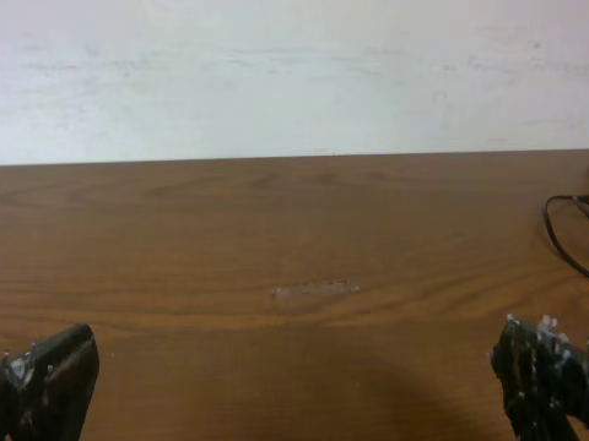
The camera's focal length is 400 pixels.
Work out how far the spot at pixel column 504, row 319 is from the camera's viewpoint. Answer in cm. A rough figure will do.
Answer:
33 cm
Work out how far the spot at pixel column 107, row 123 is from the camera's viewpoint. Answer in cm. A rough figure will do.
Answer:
57 cm
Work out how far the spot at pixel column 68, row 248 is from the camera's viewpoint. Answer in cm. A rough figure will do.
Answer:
42 cm
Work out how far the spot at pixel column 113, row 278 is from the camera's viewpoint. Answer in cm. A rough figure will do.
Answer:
37 cm
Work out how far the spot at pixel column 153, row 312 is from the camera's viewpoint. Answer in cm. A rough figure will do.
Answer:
34 cm
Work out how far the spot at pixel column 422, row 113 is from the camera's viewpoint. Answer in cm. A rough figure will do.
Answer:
60 cm
